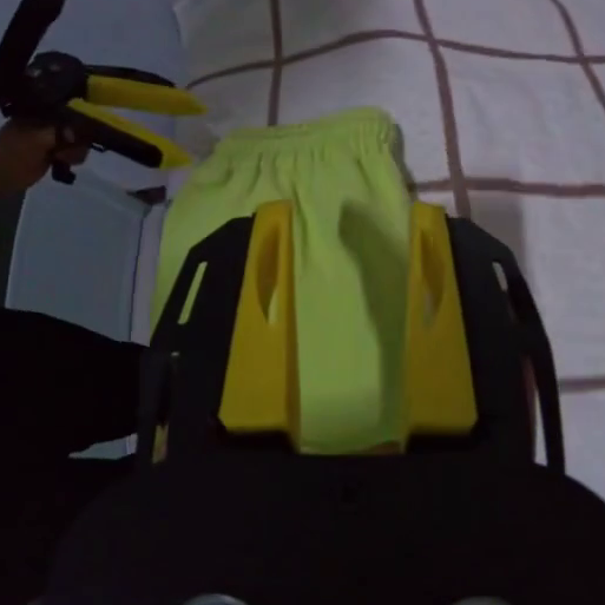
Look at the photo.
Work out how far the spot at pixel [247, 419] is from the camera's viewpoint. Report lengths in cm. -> That's 6.8cm.
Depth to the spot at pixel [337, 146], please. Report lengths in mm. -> Estimated at 243mm.
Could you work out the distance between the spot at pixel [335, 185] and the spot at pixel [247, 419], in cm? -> About 20.7cm apart.
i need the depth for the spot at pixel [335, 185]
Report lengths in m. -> I'd estimate 0.238m.
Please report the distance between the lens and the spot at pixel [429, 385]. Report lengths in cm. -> 6.7cm, roughly.
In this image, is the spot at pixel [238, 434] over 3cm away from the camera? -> yep
